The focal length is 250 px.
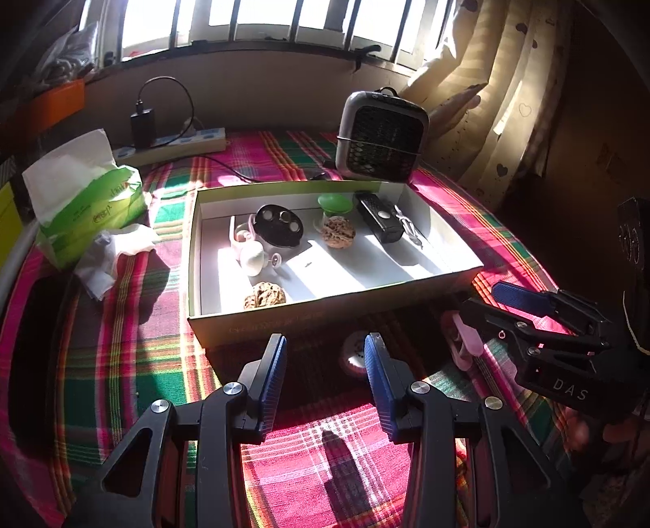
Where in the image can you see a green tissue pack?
(85,199)

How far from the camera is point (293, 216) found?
0.227m

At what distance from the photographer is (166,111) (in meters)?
0.385

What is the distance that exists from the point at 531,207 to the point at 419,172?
2.256ft

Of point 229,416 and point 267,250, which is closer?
point 229,416

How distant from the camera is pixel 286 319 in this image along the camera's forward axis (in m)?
0.148

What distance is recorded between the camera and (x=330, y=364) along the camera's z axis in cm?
15.7

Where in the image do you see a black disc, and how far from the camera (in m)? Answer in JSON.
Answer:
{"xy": [280, 226], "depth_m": 0.216}

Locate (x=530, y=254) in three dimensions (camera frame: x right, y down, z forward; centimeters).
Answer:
(34.9, -3.6, 31.7)

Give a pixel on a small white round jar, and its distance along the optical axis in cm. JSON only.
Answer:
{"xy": [354, 353], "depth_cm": 14.6}

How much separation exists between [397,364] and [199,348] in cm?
12.4

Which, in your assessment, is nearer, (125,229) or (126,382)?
(126,382)

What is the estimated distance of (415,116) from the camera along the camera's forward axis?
0.261 meters

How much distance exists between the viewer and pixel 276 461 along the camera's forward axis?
11.0cm

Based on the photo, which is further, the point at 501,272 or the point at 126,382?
the point at 501,272

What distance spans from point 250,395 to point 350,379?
9.1 centimetres

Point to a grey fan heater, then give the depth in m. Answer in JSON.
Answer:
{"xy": [382, 134], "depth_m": 0.282}

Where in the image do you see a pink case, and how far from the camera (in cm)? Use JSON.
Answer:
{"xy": [463, 337], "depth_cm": 16.0}

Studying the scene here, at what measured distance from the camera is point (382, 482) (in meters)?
0.107

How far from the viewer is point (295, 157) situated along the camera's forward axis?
37.9cm

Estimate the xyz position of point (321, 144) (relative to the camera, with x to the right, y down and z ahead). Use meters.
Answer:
(-0.006, -0.260, 0.447)

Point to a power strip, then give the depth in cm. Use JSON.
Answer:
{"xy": [171, 144], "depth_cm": 32.0}

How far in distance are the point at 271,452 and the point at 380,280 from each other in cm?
15.9
